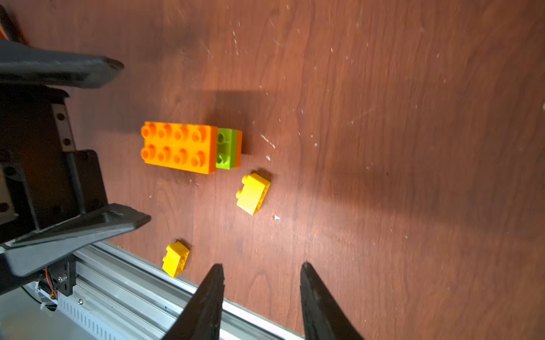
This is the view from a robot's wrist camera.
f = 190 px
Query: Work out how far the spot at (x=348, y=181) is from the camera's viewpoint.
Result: Estimated at 157mm.
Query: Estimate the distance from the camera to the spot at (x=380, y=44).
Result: About 142mm.
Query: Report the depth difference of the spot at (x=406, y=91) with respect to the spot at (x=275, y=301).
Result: Estimated -55mm.
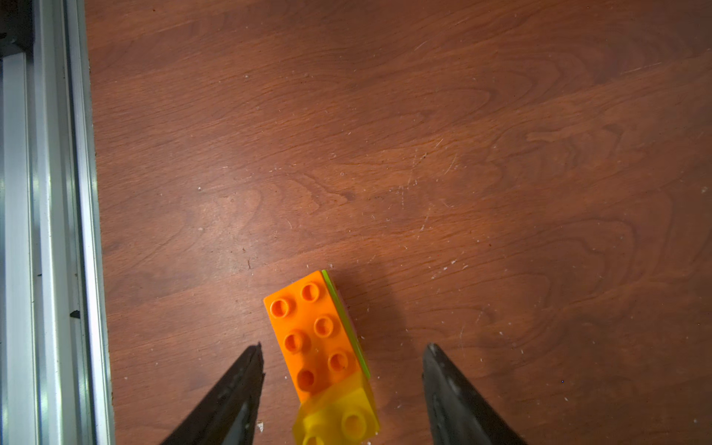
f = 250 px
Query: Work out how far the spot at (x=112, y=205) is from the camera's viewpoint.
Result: Estimated at 206mm.
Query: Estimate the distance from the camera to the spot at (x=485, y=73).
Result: About 212mm.
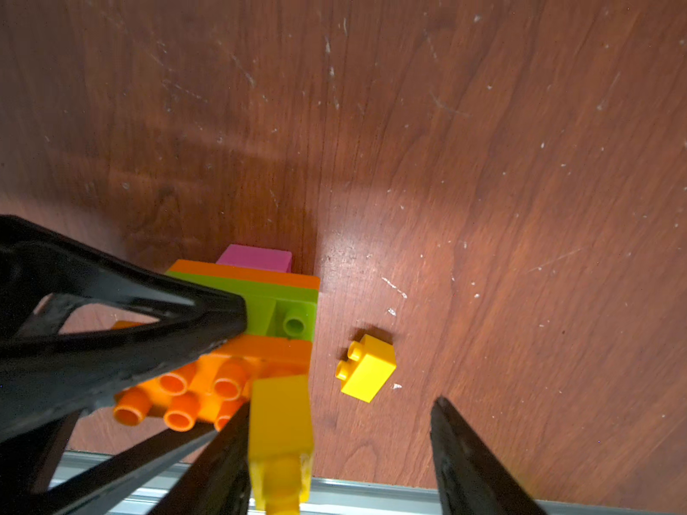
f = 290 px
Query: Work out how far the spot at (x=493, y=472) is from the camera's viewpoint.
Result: Estimated at 65mm.
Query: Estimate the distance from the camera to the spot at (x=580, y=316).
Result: About 158mm.
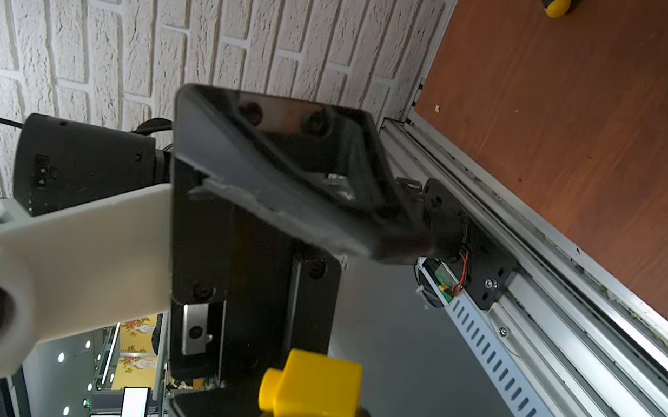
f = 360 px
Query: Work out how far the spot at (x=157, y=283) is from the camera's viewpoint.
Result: Estimated at 143mm.
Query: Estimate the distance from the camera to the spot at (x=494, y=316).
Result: About 414mm.
